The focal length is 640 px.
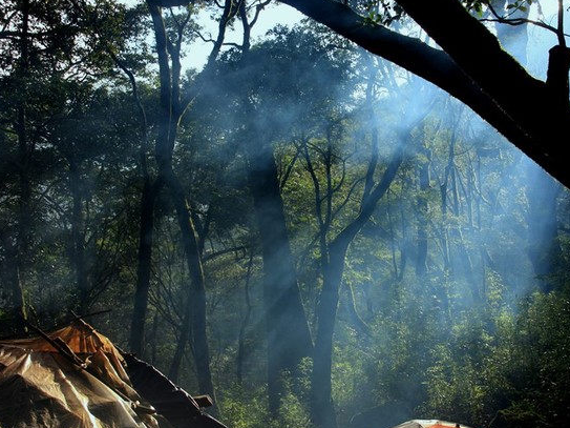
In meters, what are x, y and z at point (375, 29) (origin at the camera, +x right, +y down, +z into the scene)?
(0.51, -1.04, 3.61)

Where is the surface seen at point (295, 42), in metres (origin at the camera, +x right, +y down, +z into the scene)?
(0.32, -5.22, 19.59)

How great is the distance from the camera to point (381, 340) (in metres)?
19.4

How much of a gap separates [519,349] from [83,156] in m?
16.7

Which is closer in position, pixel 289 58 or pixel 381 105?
pixel 289 58

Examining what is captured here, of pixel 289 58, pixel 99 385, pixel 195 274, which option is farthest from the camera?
pixel 289 58

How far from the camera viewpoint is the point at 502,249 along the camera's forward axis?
44670mm

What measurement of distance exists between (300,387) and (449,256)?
18172 millimetres

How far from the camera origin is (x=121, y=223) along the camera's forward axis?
27763 millimetres

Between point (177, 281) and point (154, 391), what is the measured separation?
2789 cm

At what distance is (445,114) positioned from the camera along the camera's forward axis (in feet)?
103

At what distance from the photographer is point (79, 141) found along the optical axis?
2336cm

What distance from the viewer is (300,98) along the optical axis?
64.3 ft

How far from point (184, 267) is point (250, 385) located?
23.2 feet

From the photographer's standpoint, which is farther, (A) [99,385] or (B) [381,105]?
(B) [381,105]

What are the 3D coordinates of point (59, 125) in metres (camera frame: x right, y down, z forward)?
(-7.80, -3.05, 22.41)

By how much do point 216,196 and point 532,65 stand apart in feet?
56.5

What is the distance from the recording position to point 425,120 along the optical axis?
1194 inches

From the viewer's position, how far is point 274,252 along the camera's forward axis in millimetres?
19984

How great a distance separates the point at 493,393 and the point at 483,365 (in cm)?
166

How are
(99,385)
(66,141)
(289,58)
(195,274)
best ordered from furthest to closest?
(66,141)
(289,58)
(195,274)
(99,385)

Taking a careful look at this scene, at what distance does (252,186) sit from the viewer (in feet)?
68.1

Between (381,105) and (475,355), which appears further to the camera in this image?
(381,105)
